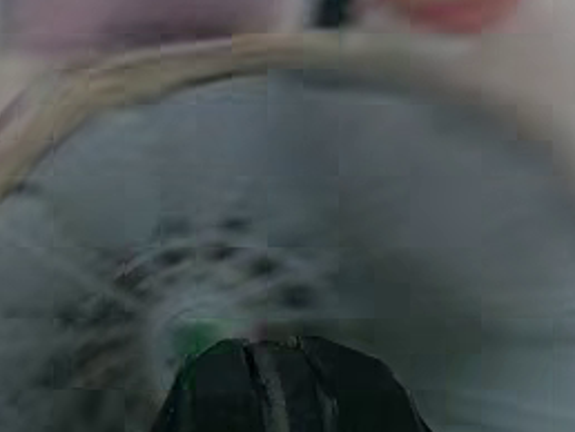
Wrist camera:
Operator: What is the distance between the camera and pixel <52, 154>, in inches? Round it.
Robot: 3 inches.
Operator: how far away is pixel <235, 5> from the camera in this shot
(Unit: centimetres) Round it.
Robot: 9 centimetres.
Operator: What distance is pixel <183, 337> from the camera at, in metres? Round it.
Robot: 0.12 metres.
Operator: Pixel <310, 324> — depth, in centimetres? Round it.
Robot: 11 centimetres.
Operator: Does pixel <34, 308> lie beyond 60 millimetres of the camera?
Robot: Yep.
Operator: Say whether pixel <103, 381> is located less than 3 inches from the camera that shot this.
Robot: Nope.
